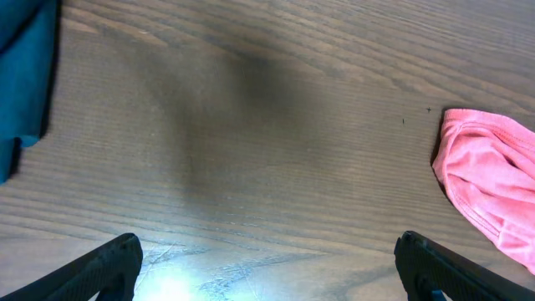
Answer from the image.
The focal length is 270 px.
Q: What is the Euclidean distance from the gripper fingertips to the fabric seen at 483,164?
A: Approx. 316 mm.
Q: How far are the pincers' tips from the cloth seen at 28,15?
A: Approx. 258 mm.
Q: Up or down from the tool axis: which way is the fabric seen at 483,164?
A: Down.
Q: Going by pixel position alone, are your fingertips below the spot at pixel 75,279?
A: No.
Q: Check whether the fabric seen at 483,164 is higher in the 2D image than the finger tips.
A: Yes.
